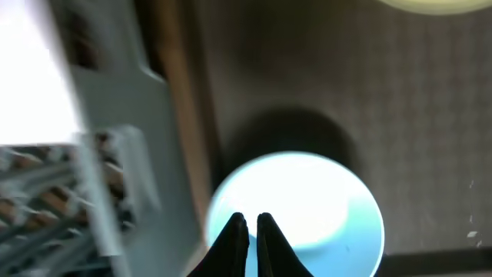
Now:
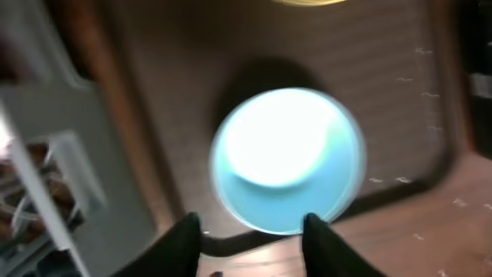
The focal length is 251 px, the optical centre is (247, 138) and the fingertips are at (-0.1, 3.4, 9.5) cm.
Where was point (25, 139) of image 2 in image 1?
[93, 131]
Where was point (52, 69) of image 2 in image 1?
[127, 57]
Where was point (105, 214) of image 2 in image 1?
[157, 220]
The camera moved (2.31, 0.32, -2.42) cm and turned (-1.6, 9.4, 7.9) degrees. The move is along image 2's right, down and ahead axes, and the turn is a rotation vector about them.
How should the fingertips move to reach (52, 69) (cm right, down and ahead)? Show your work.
In image 1: (127, 57)
Lens distortion: small
With the camera's turn undone = (127, 57) rotated by (1.6, -9.4, -7.9) degrees = (58, 63)
Shift in x = 58 - 52 = 6 px, too small to triangulate
Depth by eye ≈ 16.4 cm
Right of the camera ≈ -13.0 cm
Down from the camera ≈ -4.6 cm
Offset = (right, down, depth) - fingertips = (-13.0, -4.6, 16.4) - (-0.1, 3.4, 9.5) = (-12.9, -8.0, 6.9) cm
Between the fingers? no
